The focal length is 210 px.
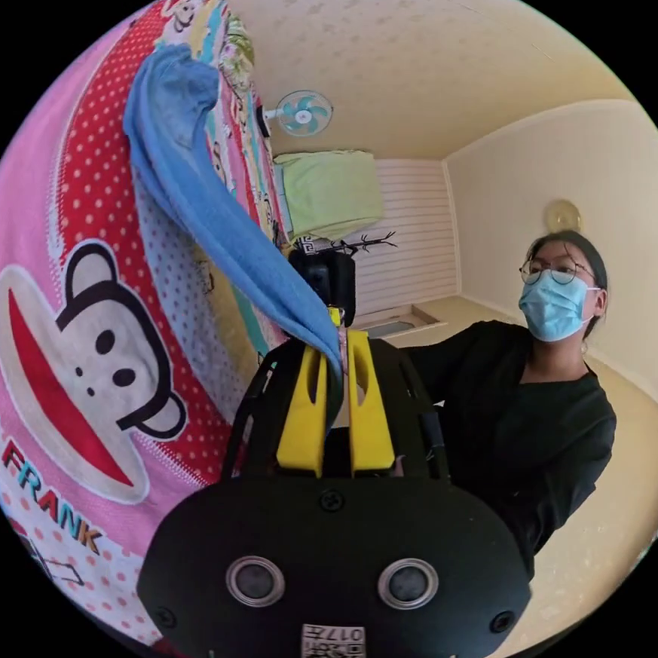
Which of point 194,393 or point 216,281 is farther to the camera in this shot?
point 216,281

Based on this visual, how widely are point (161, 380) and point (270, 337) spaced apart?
1.466 feet

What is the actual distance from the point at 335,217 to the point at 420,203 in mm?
1367

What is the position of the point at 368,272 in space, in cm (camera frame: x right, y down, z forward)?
(54.0, -78.7, 286.2)

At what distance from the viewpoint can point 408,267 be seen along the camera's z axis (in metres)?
2.891

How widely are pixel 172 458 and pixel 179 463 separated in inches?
0.42

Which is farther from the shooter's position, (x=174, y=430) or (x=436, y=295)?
(x=436, y=295)

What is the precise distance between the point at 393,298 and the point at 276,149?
97.38 inches

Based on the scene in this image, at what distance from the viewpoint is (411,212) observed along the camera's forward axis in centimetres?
258.6

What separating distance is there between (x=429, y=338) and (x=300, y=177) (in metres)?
2.207

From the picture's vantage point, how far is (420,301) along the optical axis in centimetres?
311.7

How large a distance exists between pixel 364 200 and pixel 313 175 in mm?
657

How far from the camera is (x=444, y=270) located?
2955 millimetres

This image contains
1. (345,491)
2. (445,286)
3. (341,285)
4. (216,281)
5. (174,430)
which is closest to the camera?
(345,491)

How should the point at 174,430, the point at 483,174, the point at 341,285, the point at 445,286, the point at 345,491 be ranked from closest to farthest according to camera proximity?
1. the point at 345,491
2. the point at 174,430
3. the point at 341,285
4. the point at 483,174
5. the point at 445,286

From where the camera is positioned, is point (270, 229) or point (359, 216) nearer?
point (270, 229)

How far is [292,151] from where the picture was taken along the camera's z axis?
1.801 metres

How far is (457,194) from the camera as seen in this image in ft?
7.887

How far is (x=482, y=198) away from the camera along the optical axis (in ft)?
6.480

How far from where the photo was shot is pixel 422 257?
284.9cm

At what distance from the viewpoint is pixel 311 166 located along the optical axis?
6.332 ft

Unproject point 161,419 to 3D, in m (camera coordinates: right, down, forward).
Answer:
(-0.168, 0.088, 0.162)

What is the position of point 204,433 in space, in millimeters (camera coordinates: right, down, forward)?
(-155, 127, 217)
